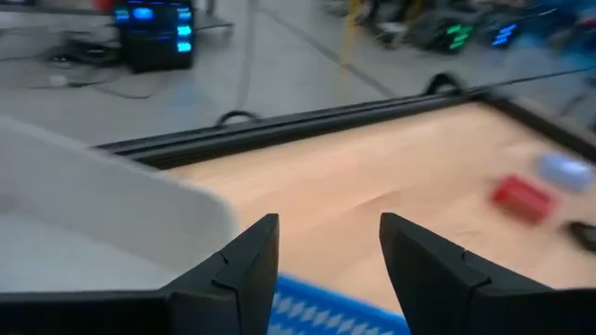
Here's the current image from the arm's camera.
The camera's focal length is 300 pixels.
Distance between end-effector fingertips and the red block at (x=518, y=196)?
=> ~33.4 centimeters
